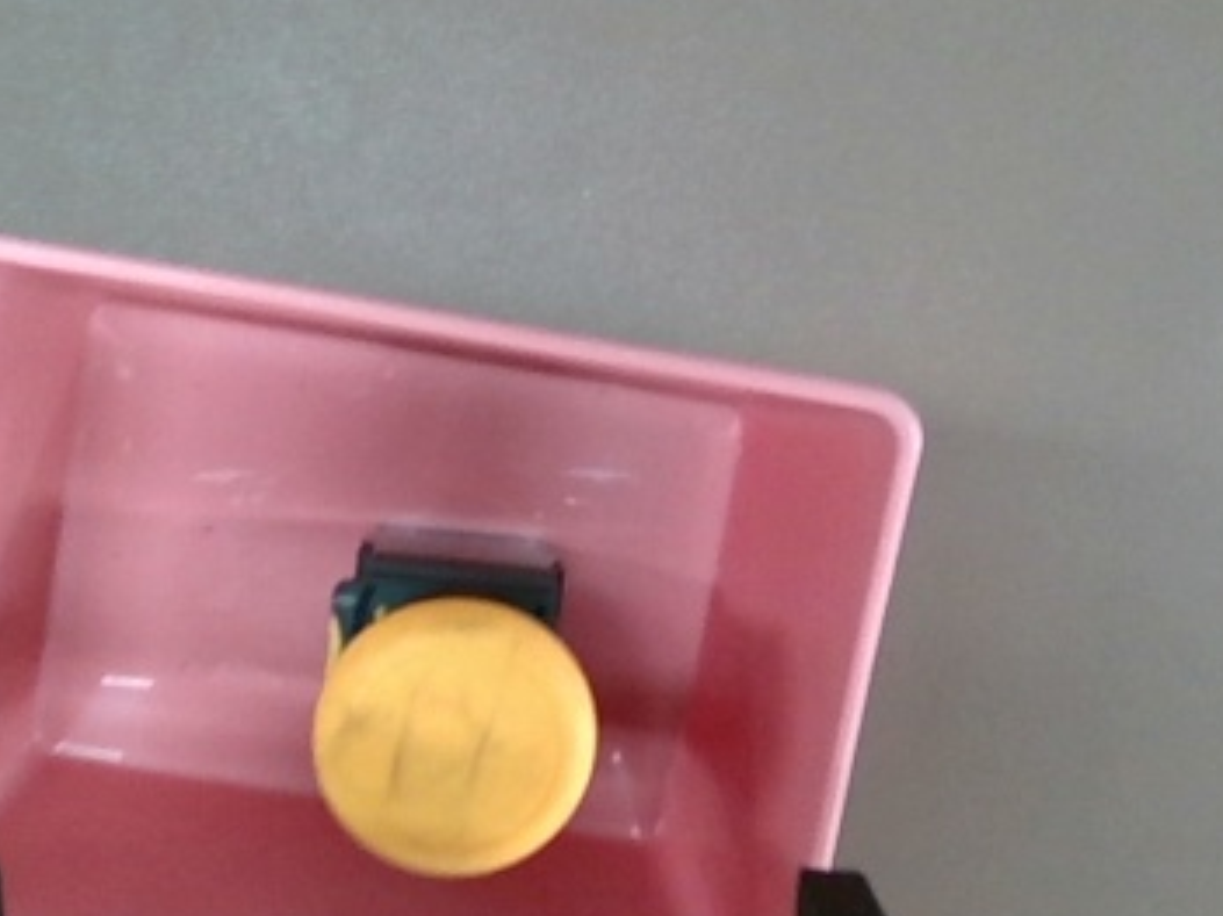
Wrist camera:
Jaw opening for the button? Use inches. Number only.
1.5
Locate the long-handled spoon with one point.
not in view
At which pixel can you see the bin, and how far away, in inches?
(x=426, y=325), 7.5 in
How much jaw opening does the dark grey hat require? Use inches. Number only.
can't see any dark grey hat
